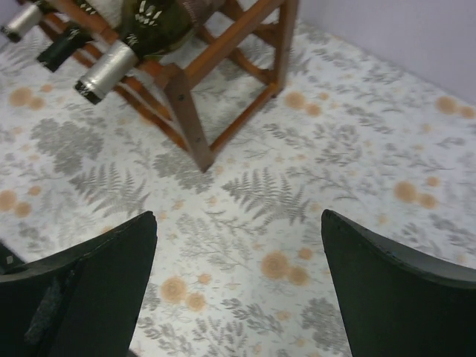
If the goal is alignment with the rack at (175, 115), is the correct sideways move for the gripper right or left?
left

In the image, is the rack at (175, 115) up or down from the bottle at (156, 26)?
down

To line up with the bottle at (156, 26), should the gripper slide right or left?
left

